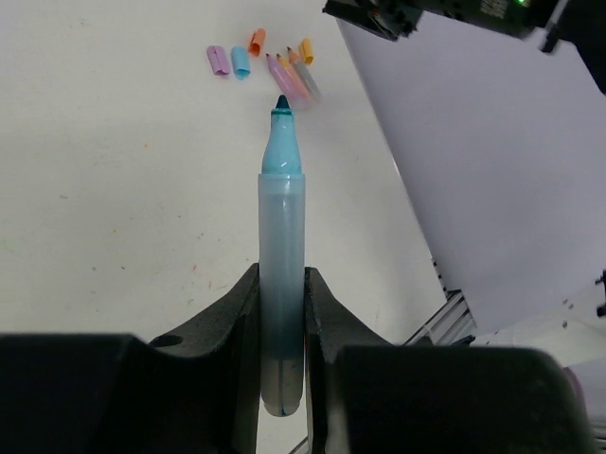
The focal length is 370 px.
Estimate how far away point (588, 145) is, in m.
0.60
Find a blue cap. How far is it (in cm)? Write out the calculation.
Location: (240, 61)
Edges: (238, 47), (242, 79)
Size in the image = sqrt((242 - 238)**2 + (79 - 47)**2) = 32 px
Physical size ~ 4.5 cm
Distance from the camera = focal length * physical size / size in the image = 370 * 4.5 / 32 = 52.0 cm
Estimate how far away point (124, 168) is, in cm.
40.1
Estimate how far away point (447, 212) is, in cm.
78.0
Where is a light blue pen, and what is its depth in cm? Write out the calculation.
Location: (280, 179)
Edges: (259, 255), (303, 255)
Size in the image = 303 - 259 = 44 px
Physical size ~ 1.3 cm
Distance from the camera = focal length * physical size / size in the image = 370 * 1.3 / 44 = 10.9 cm
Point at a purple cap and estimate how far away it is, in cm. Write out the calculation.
Location: (220, 63)
Edges: (213, 45), (223, 75)
Size in the image = sqrt((223 - 213)**2 + (75 - 45)**2) = 32 px
Physical size ~ 4.3 cm
Distance from the camera = focal length * physical size / size in the image = 370 * 4.3 / 32 = 49.7 cm
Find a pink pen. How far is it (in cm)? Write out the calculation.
Location: (278, 73)
Edges: (266, 54), (302, 108)
Size in the image = sqrt((302 - 266)**2 + (108 - 54)**2) = 65 px
Physical size ~ 10.3 cm
Distance from the camera = focal length * physical size / size in the image = 370 * 10.3 / 65 = 58.6 cm
